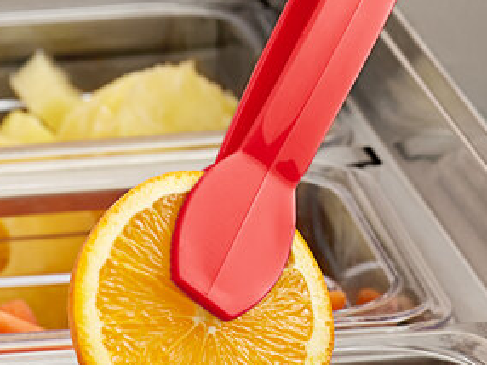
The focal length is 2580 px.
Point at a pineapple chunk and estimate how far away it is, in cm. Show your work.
Location: (152, 104)
Edges: (62, 121), (230, 94)
Apparent span = √((230 − 62)² + (121 − 94)²) = 170 px
True span ≈ 5.7 cm
Depth = focal length × true span ÷ apparent span = 2580 × 5.7 ÷ 170 = 86.5 cm
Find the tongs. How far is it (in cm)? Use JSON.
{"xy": [303, 89], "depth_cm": 63.4}
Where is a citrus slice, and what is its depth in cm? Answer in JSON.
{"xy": [184, 338], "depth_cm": 63.3}
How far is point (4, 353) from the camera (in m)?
0.674
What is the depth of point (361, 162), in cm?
78.7
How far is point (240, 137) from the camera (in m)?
0.639
